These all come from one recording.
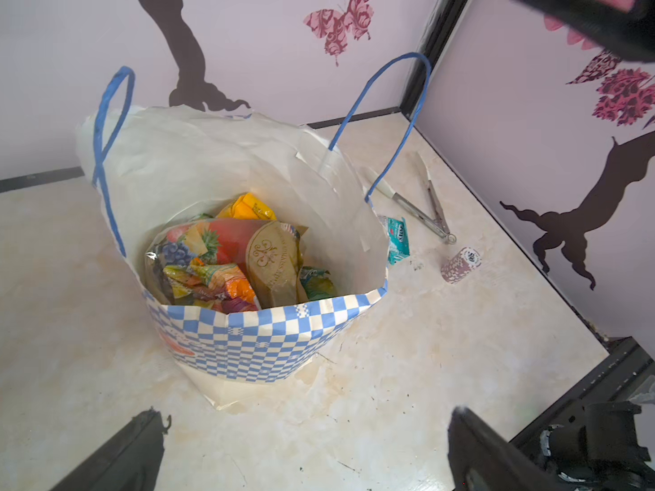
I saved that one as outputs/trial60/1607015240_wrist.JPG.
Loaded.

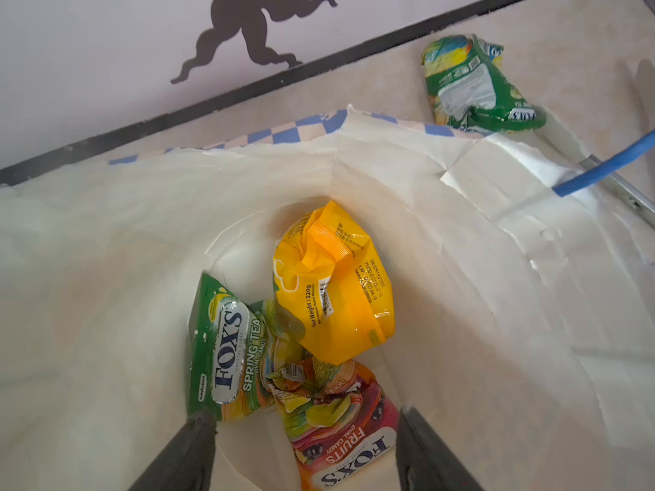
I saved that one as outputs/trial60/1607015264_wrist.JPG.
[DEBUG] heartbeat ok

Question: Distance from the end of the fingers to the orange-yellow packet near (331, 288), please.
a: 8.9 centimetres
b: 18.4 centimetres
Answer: b

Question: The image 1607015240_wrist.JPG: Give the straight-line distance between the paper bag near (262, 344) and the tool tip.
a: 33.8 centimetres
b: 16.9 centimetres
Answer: b

